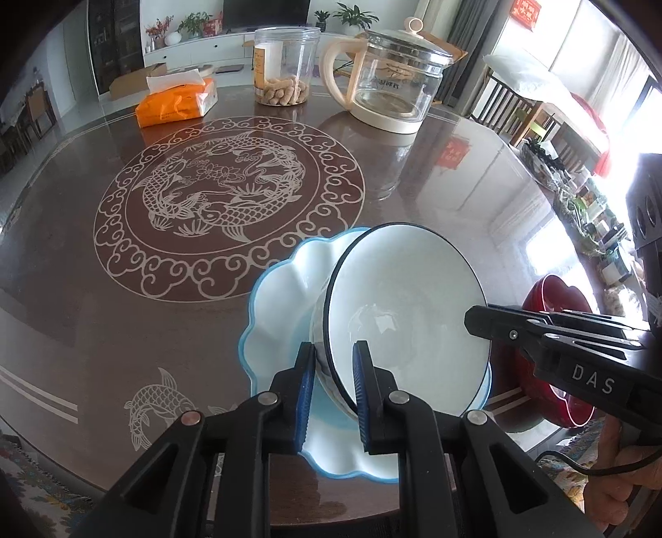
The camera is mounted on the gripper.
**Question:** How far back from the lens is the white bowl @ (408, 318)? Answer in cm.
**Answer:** Measured from the camera, the white bowl @ (408, 318) is 16.3 centimetres away.

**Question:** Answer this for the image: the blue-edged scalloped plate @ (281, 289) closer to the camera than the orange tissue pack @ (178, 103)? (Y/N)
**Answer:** Y

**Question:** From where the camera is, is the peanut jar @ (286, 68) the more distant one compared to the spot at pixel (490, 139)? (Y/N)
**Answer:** N

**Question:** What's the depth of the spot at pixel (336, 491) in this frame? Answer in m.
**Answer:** From the viewpoint of this photo, the spot at pixel (336, 491) is 0.150 metres away.

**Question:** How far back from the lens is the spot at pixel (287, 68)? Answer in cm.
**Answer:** In this image, the depth of the spot at pixel (287, 68) is roughly 31.3 centimetres.

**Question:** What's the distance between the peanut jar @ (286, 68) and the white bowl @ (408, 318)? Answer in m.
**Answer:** The white bowl @ (408, 318) lies at a distance from the peanut jar @ (286, 68) of about 0.440 metres.

